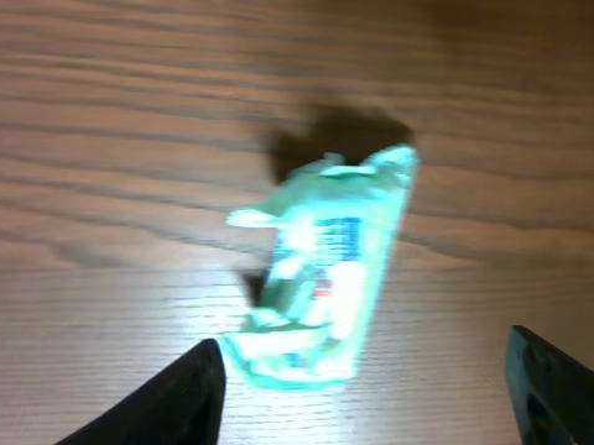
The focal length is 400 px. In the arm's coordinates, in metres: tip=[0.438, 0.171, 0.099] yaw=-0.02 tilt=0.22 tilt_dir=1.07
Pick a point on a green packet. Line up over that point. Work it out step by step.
Green packet: at (334, 209)
Spot straight below the gripper: (337, 272)
Offset right in the image ~ 0.000 m
Offset up in the image ~ 0.024 m
Image right, in the arm's axes = (cos(yaw), sin(yaw)) = (cos(-0.02), sin(-0.02)) = (1.000, -0.020)
Image up, in the arm's axes = (-sin(yaw), cos(yaw)) = (0.020, 1.000)
Move = offset right * image right + offset up * image up = 0.000 * (1.000, -0.020) + 0.024 * (0.020, 1.000) = (0.000, 0.024) m
Target = tip + move = (0.438, 0.171) + (0.000, 0.024) = (0.438, 0.195) m
Length of the move = sqrt(0.000**2 + 0.024**2) = 0.024 m
Lined up already (within 0.02 m)? 0.024 >= 0.02, so no
